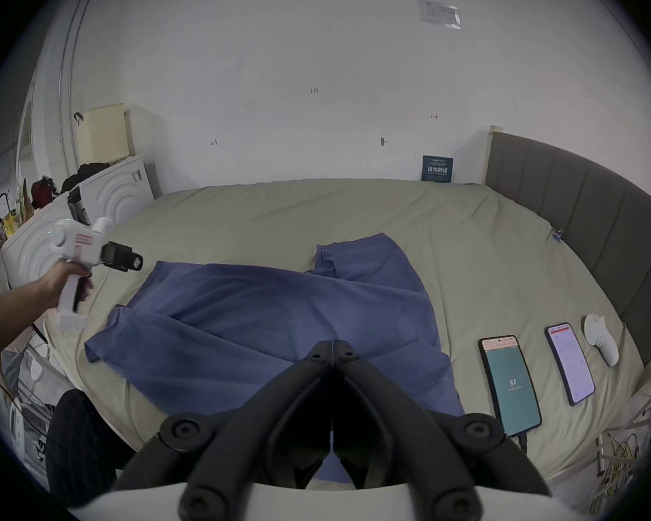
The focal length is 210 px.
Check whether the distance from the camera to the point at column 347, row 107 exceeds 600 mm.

yep

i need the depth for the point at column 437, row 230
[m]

0.51 m

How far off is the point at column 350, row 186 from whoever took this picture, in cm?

87 cm

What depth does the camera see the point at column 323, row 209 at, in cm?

66 cm

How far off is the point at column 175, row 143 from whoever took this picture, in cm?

106 cm

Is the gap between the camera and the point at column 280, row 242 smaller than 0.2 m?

nope

